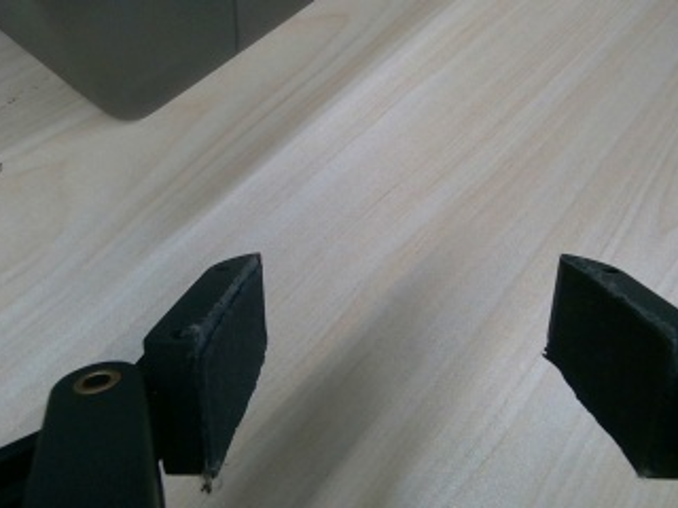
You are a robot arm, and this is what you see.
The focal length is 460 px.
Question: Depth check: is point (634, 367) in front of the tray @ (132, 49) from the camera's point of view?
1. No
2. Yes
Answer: 2

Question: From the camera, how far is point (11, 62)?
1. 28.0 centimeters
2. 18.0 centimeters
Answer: 2

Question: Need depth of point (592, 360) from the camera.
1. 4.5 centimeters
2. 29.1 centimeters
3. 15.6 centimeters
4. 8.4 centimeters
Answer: 4

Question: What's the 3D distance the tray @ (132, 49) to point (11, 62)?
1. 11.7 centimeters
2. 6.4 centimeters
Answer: 2

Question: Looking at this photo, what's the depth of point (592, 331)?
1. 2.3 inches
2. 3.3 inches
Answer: 2

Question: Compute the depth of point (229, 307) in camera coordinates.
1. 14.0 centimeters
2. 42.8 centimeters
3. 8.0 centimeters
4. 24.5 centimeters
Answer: 3

